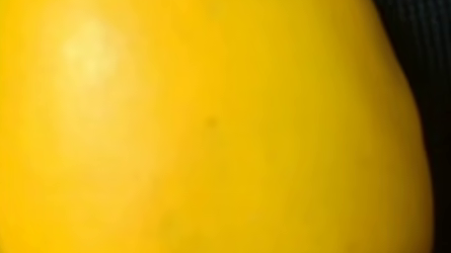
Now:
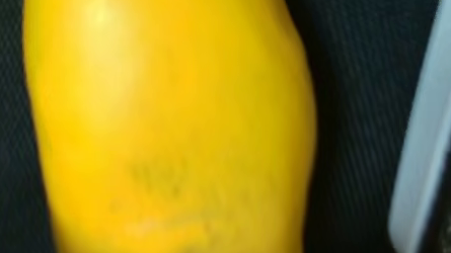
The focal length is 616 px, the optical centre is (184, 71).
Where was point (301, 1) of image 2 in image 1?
[377, 2]
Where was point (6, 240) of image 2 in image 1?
out of view
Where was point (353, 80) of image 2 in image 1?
[436, 105]
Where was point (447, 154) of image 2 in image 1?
out of view
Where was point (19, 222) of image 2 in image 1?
out of view
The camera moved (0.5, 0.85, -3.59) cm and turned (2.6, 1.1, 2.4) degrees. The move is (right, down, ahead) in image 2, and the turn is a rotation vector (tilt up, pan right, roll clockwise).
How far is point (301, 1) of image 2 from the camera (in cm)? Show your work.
Same point in image 1: (377, 2)
Lens distortion: small
With the camera's turn undone = (377, 2) rotated by (-2.6, -1.1, -2.4) degrees = (361, 23)
Shift in x = 361 − 301 = 60 px
Pixels from centre = 361 − 184 = 177 px
Depth = (focal length × move right − pixels from centre × move ahead) / shift = (616 × 0.5 − 177 × (-3.59)) / 60 = (308 − (-635.43)) / 60 = 943.43 / 60 = 15.7 cm
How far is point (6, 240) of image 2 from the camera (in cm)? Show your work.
Same point in image 1: out of view, so can't triangulate
Estimated depth ≈ 18.9 cm
